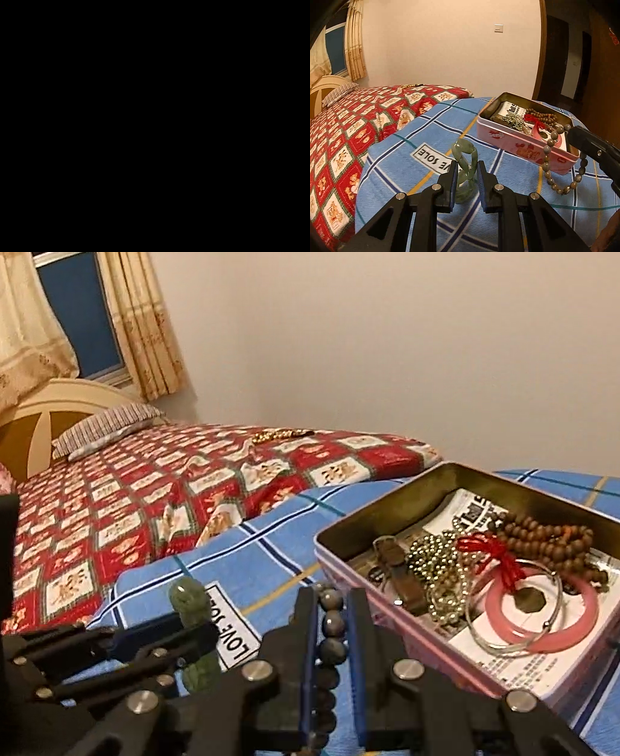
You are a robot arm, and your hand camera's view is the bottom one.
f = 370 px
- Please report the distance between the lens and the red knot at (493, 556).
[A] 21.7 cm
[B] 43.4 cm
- A
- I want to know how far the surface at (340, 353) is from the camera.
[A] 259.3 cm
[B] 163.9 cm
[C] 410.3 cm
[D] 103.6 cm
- B
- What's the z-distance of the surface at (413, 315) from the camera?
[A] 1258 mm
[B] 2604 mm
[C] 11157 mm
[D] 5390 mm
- A
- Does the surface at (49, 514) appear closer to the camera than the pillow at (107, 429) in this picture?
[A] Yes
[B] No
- A
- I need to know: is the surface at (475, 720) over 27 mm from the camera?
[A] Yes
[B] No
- A
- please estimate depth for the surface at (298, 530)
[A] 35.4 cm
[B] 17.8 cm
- A
